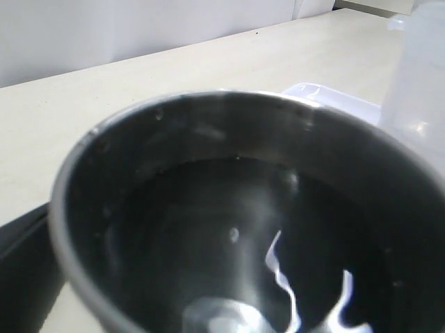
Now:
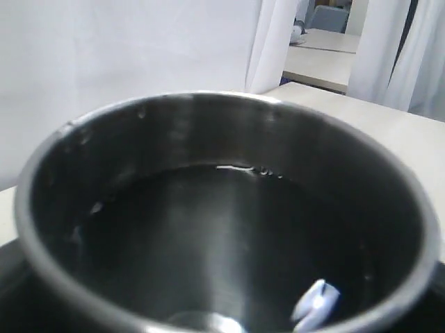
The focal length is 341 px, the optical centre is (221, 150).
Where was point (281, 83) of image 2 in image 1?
[333, 8]
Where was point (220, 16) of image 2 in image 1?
out of view
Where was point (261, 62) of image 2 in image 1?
out of view
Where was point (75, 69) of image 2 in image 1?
out of view
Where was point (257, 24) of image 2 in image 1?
out of view
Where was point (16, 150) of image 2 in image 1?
[50, 40]
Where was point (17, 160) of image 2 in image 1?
[51, 52]
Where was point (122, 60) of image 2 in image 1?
out of view
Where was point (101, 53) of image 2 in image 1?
out of view
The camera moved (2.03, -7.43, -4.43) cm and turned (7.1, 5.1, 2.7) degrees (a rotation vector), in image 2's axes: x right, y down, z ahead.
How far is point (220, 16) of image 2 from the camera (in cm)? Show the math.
In image 1: out of view, so can't triangulate
Estimated depth ≈ 72.4 cm
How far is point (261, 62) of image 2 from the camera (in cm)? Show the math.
In image 1: out of view, so can't triangulate
Estimated depth ≈ 89.6 cm
